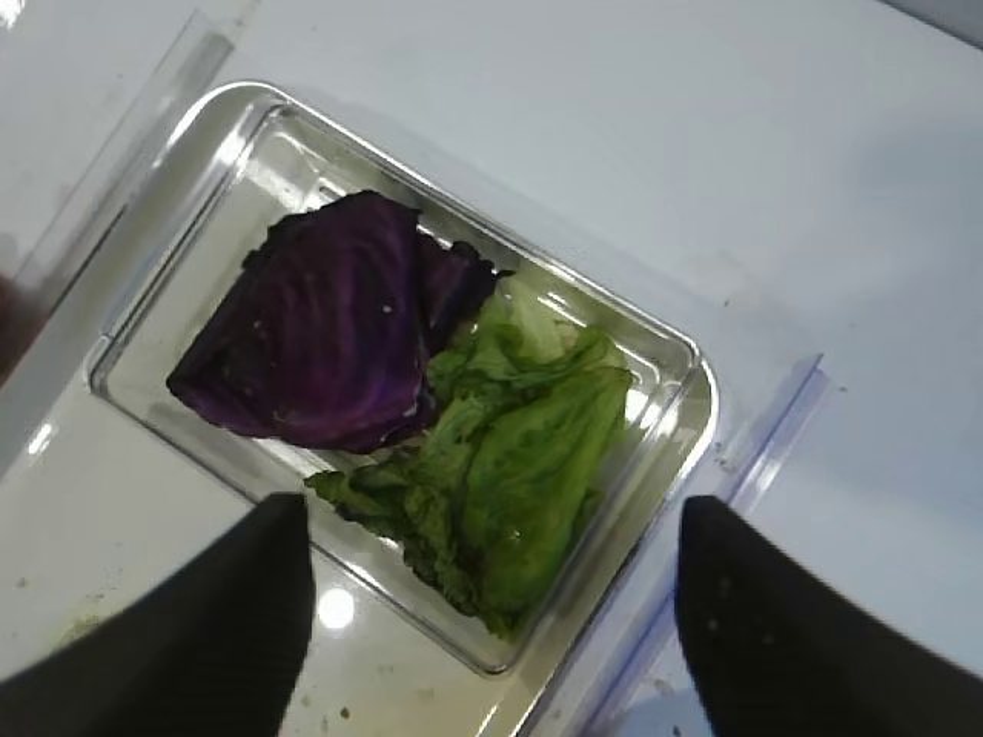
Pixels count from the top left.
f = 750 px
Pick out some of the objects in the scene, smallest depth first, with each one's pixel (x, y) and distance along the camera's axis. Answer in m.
green lettuce leaf: [492, 502], 0.274 m
purple cabbage piece: [327, 332], 0.282 m
metal tray: [246, 157], 0.343 m

